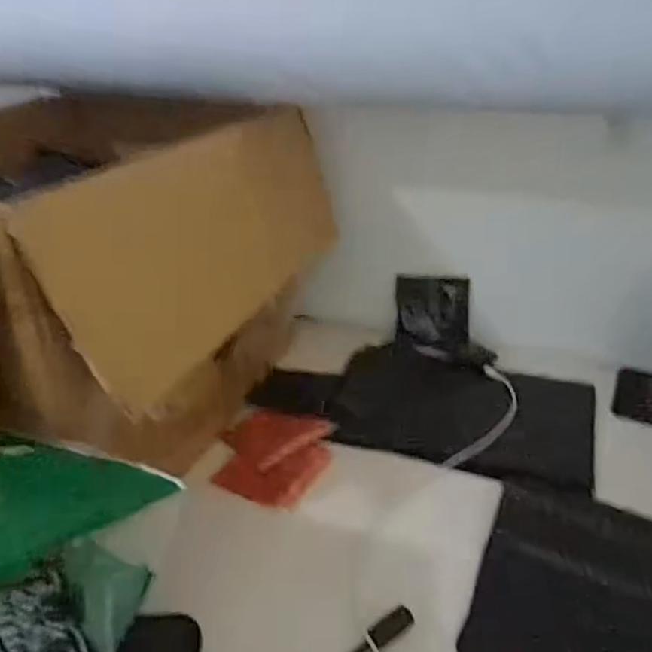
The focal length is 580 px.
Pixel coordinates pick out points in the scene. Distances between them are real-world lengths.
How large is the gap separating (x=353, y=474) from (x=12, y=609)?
39.9 cm

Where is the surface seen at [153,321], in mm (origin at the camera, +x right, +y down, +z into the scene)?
(-219, -6, 732)

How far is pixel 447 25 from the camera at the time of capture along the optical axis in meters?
0.985

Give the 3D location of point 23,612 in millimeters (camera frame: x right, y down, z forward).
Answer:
(-262, 248, 495)

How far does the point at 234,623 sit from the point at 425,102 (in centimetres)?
86.9

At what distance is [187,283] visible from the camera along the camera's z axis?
0.750 m

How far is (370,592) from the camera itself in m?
0.613

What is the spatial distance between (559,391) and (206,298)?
1.803 feet

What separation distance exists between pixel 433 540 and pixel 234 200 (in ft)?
1.582

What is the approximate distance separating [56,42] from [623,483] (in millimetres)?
1593

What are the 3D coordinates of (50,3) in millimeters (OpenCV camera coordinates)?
(-694, -811, 1461)

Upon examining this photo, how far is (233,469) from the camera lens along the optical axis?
2.581ft

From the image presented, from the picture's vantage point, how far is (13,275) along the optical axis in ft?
1.638

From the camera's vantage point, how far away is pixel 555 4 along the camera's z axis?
0.904m

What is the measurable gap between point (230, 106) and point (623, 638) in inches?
29.48

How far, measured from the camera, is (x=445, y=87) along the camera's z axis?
3.326ft

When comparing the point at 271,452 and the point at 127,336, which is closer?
the point at 127,336

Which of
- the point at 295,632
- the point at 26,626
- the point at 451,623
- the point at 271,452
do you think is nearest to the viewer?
the point at 26,626

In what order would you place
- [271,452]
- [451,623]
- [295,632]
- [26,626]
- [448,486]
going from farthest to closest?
[271,452] → [448,486] → [295,632] → [451,623] → [26,626]

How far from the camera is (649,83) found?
0.837 meters

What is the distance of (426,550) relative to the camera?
0.647m

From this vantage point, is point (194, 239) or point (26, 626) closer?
point (26, 626)

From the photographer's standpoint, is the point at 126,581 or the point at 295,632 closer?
the point at 126,581
